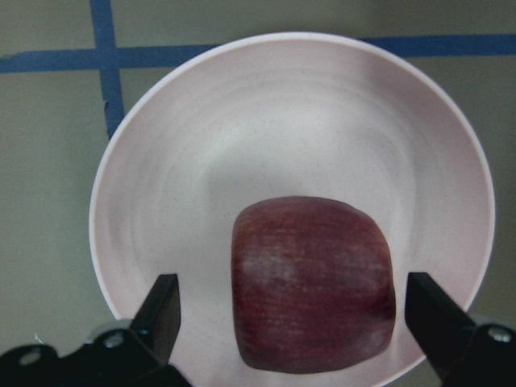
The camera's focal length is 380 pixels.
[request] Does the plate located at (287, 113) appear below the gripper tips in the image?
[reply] No.
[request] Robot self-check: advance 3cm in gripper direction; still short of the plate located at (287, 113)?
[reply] Yes.
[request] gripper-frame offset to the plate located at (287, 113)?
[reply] 0.1cm left, 7.0cm up, 4.6cm forward.
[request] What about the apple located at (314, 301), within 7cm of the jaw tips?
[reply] Yes.
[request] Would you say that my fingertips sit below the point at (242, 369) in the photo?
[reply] No.
